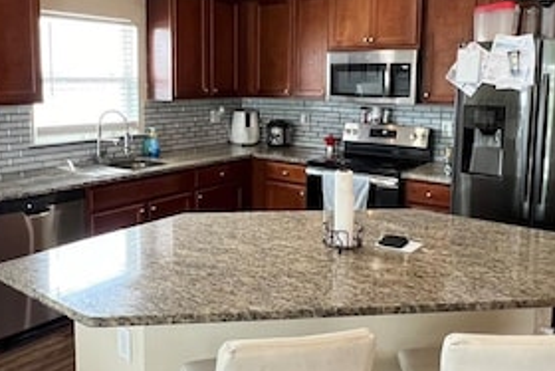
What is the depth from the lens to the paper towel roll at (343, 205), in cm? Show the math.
Edges: (343, 170), (343, 248)
Physical size across the line of sight ~ 28.2 cm
Size in pixels = 248 - 170 = 78 px
Focal length ~ 550 px
Distance = focal length * physical size / size in pixels = 550 * 28.2 / 78 = 198.8 cm
